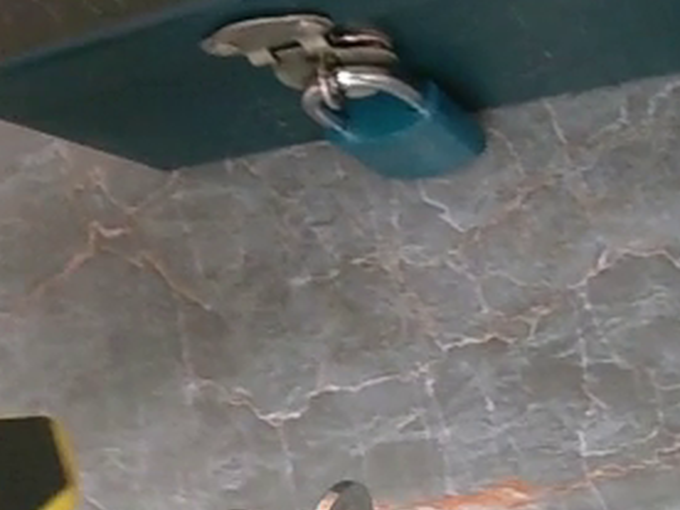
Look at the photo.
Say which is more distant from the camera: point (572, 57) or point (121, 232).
Point (121, 232).

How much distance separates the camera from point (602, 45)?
About 0.172 m.

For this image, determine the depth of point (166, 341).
About 0.240 m.

